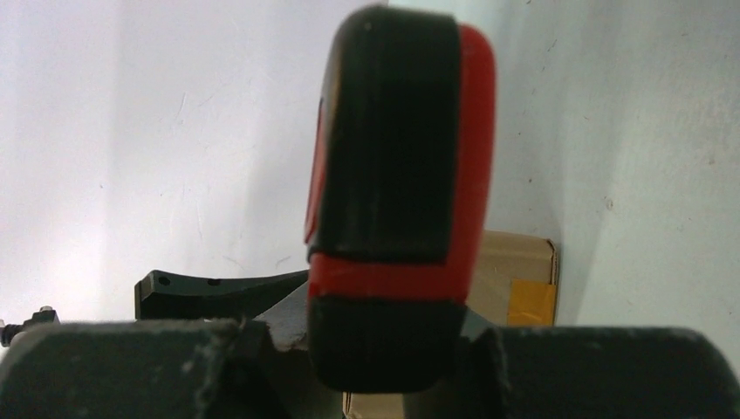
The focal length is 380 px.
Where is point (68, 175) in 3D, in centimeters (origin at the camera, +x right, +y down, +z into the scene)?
(-53.1, -6.1, 64.6)

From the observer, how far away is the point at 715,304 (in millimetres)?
140

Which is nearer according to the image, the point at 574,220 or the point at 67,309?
the point at 574,220

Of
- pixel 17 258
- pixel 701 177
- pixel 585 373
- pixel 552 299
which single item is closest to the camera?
pixel 585 373

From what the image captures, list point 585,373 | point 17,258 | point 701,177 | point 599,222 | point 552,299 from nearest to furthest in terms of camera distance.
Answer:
1. point 585,373
2. point 701,177
3. point 599,222
4. point 552,299
5. point 17,258

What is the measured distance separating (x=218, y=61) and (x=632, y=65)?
2.195 feet

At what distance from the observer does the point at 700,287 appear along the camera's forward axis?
0.146 metres

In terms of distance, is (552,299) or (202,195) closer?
(552,299)

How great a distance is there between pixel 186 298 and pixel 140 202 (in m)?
0.524

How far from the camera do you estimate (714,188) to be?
14.6cm

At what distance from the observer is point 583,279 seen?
0.652 ft

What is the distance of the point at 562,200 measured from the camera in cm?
22.0

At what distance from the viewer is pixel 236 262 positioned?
0.741 m

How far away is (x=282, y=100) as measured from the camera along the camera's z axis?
715 millimetres

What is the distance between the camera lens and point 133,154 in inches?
26.23

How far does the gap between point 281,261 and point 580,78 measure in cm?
65.2

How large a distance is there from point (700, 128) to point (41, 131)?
0.847 metres

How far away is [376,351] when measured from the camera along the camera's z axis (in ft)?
0.172

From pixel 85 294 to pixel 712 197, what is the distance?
0.867 m

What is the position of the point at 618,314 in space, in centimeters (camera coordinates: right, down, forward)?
(11.7, 5.0, 17.7)

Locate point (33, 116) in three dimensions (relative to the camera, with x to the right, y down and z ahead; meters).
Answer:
(-0.567, -0.156, 0.620)

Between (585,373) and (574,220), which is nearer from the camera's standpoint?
(585,373)

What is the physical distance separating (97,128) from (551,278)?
74.7cm
